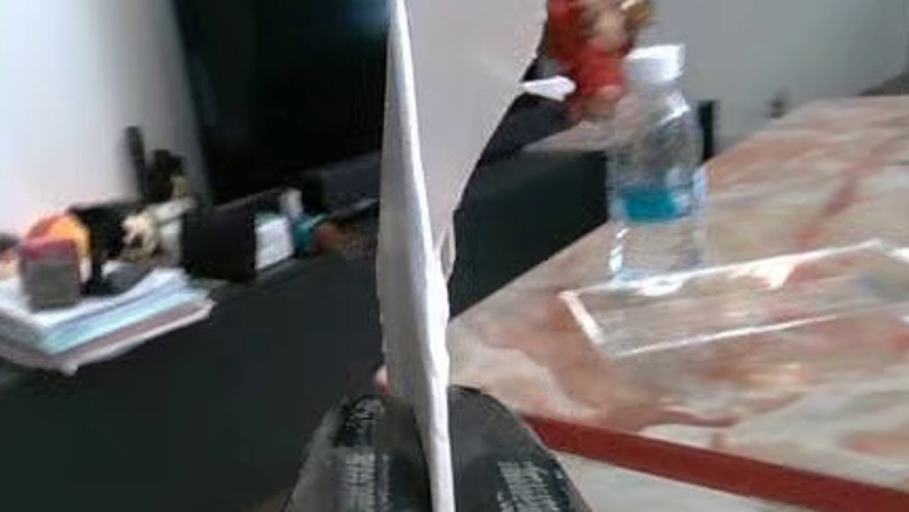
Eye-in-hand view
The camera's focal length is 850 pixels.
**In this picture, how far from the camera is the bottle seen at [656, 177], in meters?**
0.478

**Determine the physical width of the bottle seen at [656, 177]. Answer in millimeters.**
50

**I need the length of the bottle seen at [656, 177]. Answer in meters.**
0.128

